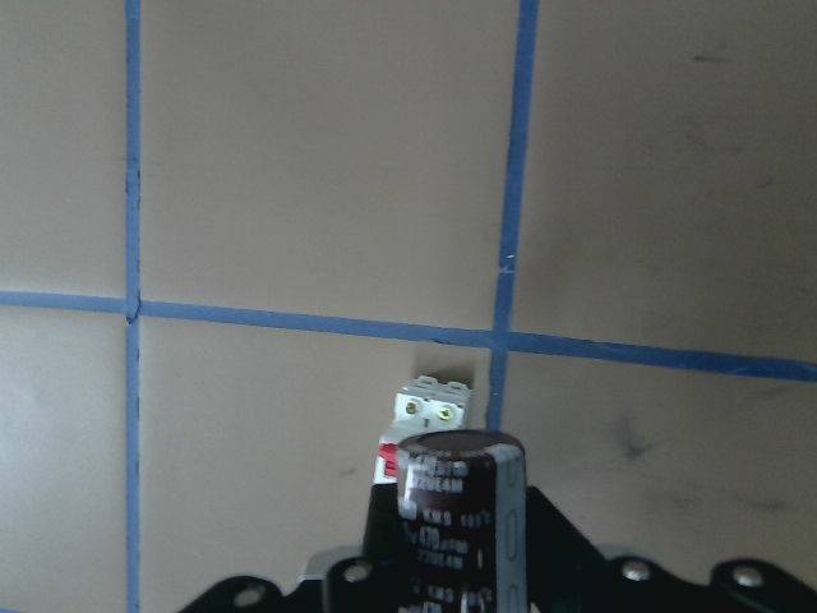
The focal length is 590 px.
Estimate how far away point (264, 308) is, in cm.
36.5
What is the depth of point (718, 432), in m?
0.321
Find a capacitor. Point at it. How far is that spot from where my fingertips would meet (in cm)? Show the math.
Where the fingertips would meet: at (457, 520), depth ≈ 16.0 cm
Capacitor: at (461, 478), depth ≈ 13.3 cm
Forward = object depth - fingertip depth = 13.3 - 16.0 = -2.7 cm
Right of the fingertips ≈ -0.1 cm
Down from the fingertips ≈ -1.9 cm
Straight-line distance = √(forward² + right² + down²) = √((-2.7)² + (-0.1)² + (-1.9)²) = 3.3 cm
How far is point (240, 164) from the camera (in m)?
0.357
